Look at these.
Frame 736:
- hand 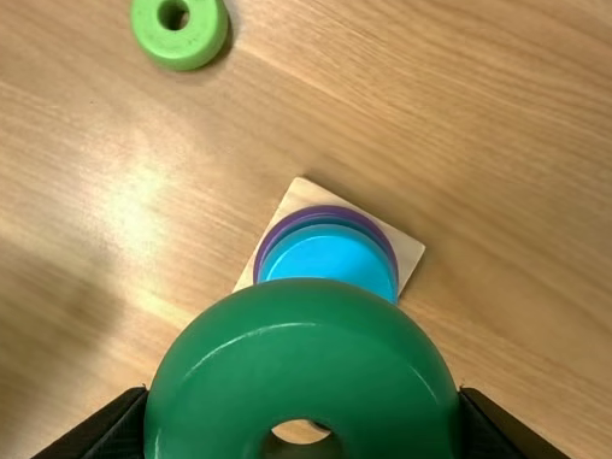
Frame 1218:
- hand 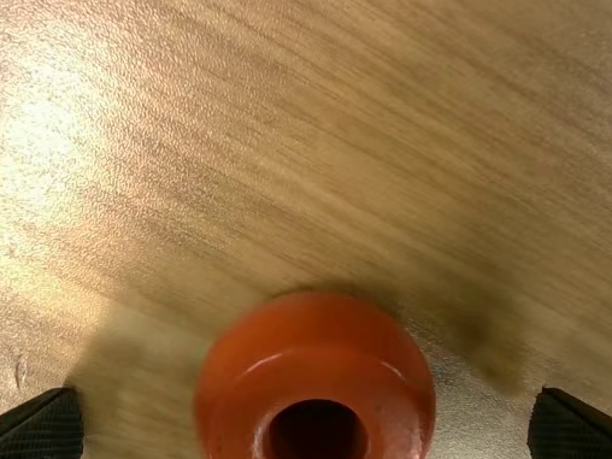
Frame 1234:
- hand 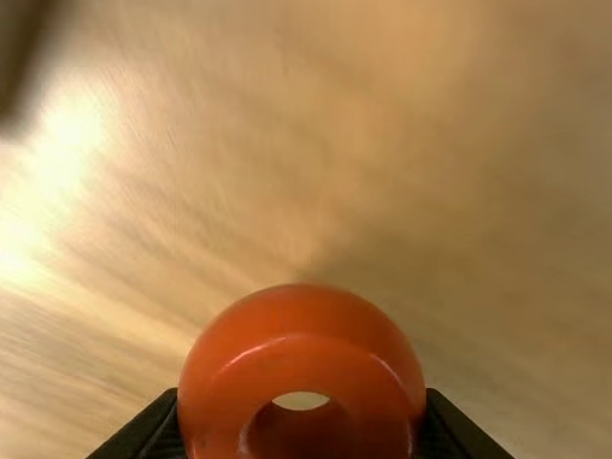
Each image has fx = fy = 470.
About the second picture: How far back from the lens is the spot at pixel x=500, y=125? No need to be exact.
Approx. 8 centimeters.

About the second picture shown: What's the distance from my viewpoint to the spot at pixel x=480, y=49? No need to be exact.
Approx. 8 centimeters.

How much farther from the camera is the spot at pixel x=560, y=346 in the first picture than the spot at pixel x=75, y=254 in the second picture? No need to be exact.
20 centimeters.

